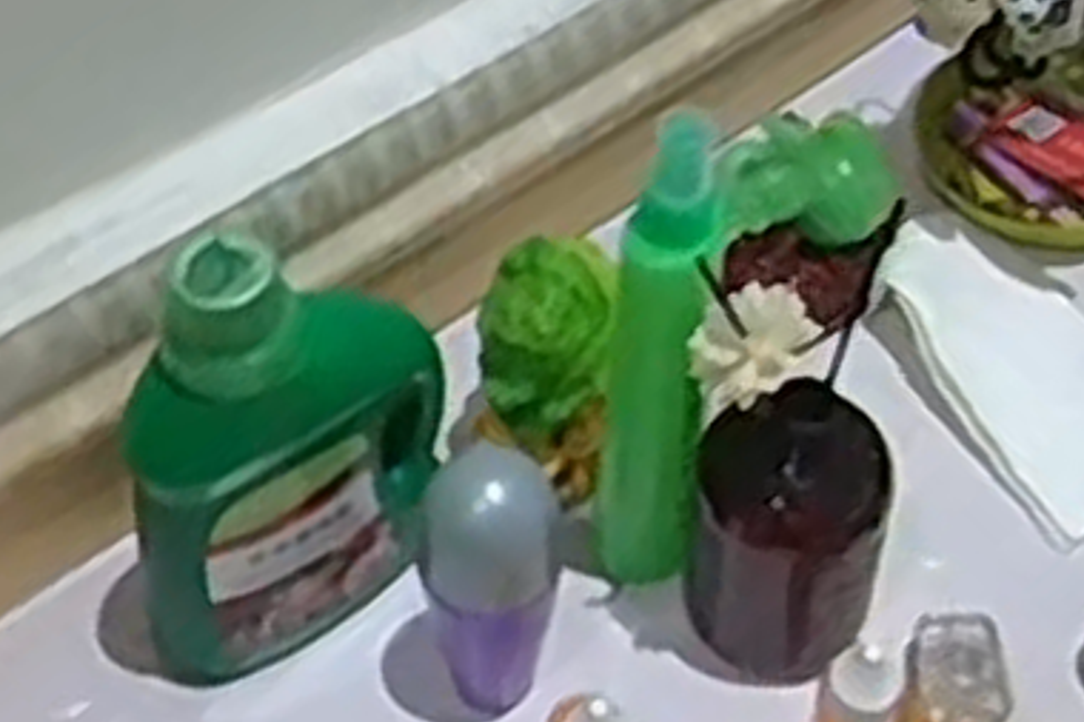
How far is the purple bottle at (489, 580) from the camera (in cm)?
62.8
